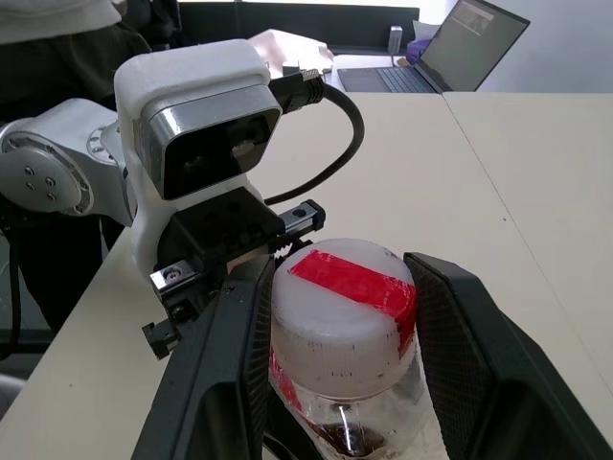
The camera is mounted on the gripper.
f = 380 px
- From the viewpoint of this shot, is pixel (x=477, y=316) under 5 inches away?
Options: Yes | No
- Yes
- please estimate depth for pixel (x=499, y=176)
Options: 34.7 inches | 17.5 inches
- 17.5 inches
- how about pixel (x=186, y=255), is it farther than 13 inches from the camera
Options: Yes | No
- No
- camera to pixel (x=418, y=52) distance pls
Options: 43.0 inches | 93.6 inches | 19.8 inches
- 43.0 inches
- Say the depth of pixel (x=491, y=339).
Options: 5.3 inches | 2.5 inches | 3.7 inches
- 2.5 inches
- How much farther into the scene does pixel (x=385, y=78) lie than pixel (x=25, y=393)?
Options: 30.0 inches | 49.9 inches
- 30.0 inches
- I want to know how far pixel (x=491, y=339) is from pixel (x=477, y=316).
- 0.2 inches
